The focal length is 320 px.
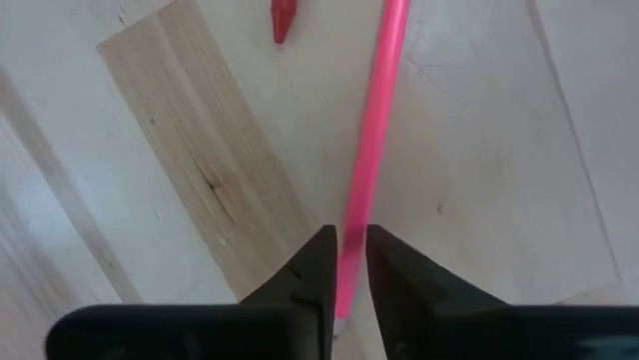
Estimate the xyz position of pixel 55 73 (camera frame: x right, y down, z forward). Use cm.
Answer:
(-9.2, -3.8, 11.1)

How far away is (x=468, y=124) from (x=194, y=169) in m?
0.10

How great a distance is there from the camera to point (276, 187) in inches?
4.55

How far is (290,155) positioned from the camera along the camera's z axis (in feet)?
0.37

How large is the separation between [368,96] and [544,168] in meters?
0.06

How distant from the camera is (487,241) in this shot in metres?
0.12

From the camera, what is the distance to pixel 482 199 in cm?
11.2

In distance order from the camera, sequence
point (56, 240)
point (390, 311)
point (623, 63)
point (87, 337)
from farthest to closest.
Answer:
point (56, 240) > point (623, 63) > point (390, 311) > point (87, 337)

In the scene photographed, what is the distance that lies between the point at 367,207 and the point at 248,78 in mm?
59

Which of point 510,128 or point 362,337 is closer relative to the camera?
point 510,128

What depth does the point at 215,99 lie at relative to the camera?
11.0 centimetres

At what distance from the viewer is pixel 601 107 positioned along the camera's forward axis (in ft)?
0.34

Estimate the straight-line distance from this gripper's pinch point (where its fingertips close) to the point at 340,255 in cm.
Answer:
1.1

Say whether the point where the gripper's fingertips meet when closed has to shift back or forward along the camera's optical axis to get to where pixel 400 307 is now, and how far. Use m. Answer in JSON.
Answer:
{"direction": "back", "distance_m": 0.036}

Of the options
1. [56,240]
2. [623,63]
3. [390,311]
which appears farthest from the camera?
[56,240]

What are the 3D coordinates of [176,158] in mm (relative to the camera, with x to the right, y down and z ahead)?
(-52, -9, 115)

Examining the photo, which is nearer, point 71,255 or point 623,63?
point 623,63

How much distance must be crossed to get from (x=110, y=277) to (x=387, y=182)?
115 mm

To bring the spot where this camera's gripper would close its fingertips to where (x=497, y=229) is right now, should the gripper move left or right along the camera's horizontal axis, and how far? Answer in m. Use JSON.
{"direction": "right", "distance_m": 0.052}

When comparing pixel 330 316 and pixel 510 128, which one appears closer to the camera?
pixel 330 316

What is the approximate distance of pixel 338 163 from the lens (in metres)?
0.11

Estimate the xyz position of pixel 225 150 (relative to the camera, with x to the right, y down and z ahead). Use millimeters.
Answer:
(-34, -11, 114)

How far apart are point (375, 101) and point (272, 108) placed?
35mm

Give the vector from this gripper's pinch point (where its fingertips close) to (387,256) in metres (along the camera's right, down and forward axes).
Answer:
(0.006, 0.000, -0.028)

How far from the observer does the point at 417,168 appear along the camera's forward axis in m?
0.11

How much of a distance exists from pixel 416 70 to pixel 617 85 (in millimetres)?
63

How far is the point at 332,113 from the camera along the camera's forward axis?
0.11m
